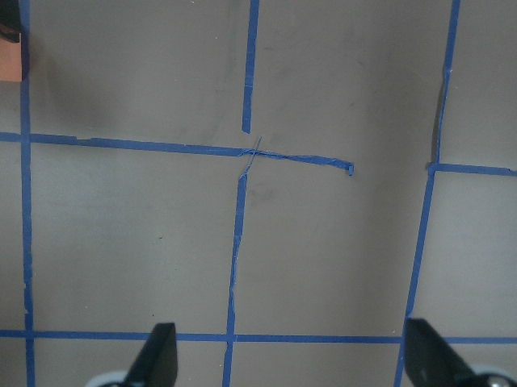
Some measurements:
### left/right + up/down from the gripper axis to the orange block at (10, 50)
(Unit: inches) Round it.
left by 11 inches, up by 7 inches

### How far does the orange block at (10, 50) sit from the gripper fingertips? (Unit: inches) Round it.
16 inches

